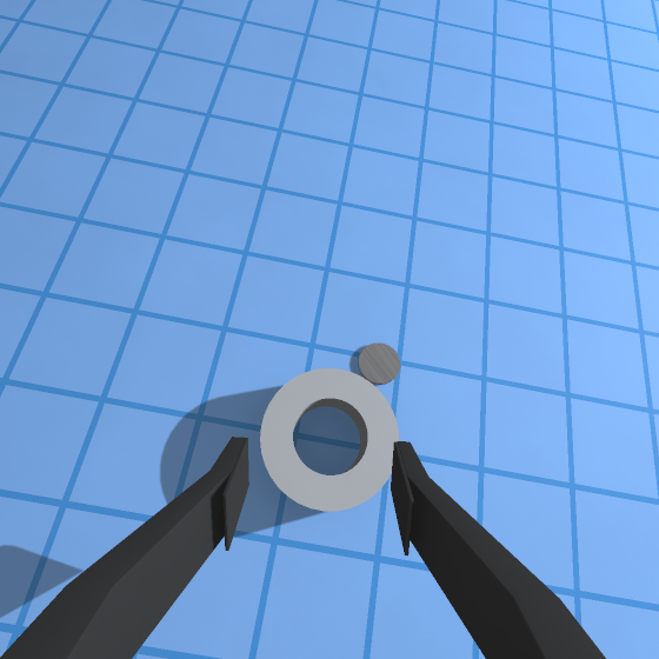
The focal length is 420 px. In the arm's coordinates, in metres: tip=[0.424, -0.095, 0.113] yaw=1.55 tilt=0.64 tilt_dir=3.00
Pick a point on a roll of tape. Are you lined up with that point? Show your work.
Roll of tape: at (368, 426)
Going straight down, the gripper lands at: (310, 470)
Offset right in the picture ≈ 0.024 m
Offset up in the picture ≈ 0.018 m
Picture right, in the arm's axes = (cos(yaw), sin(yaw)) = (cos(1.55), sin(1.55)) = (0.021, 1.000)
Picture up, in the arm's axes = (-sin(yaw), cos(yaw)) = (-1.000, 0.021)
Move = offset right * picture right + offset up * picture up = 0.024 * (0.021, 1.000) + 0.018 * (-1.000, 0.021) = (-0.017, 0.024) m
Goal = tip + move = (0.424, -0.095) + (-0.017, 0.024) = (0.407, -0.071) m
Distance to move = sqrt((-0.017)^2 + 0.024^2) = 0.029 m
Lined up (within 0.02 m)? 0.029 >= 0.02, so no
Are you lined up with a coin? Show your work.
Coin: at (379, 364)
Going straight down, the gripper lands at: (310, 470)
Offset right in the picture ≈ 0.032 m
Offset up in the picture ≈ 0.052 m
Picture right, in the arm's axes = (cos(yaw), sin(yaw)) = (cos(1.55), sin(1.55)) = (0.021, 1.000)
Picture up, in the arm's axes = (-sin(yaw), cos(yaw)) = (-1.000, 0.021)
Move = offset right * picture right + offset up * picture up = 0.032 * (0.021, 1.000) + 0.052 * (-1.000, 0.021) = (-0.051, 0.033) m
Goal = tip + move = (0.424, -0.095) + (-0.051, 0.033) = (0.373, -0.062) m
Distance to move = sqrt((-0.051)^2 + 0.033^2) = 0.061 m
Lined up (within 0.02 m)? 0.061 >= 0.02, so no
